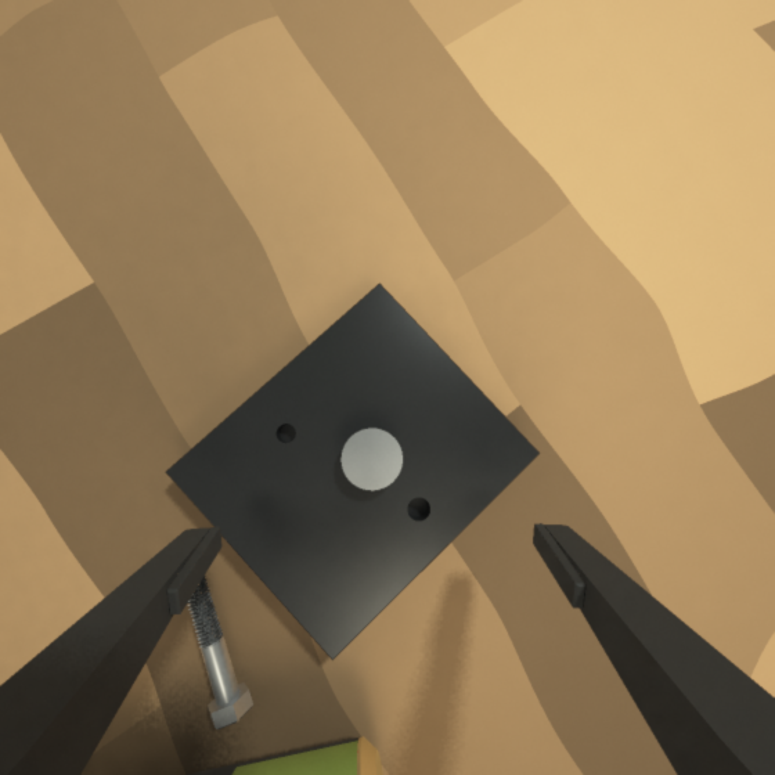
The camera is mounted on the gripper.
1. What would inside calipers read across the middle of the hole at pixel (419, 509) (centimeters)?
0.8
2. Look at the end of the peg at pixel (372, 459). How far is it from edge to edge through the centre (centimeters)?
2.0
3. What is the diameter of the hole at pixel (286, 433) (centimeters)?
0.7
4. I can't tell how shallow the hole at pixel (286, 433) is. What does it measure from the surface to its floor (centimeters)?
0.7
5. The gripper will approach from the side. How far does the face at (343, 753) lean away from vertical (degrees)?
7
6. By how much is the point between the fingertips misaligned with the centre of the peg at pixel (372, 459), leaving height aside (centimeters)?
1.9
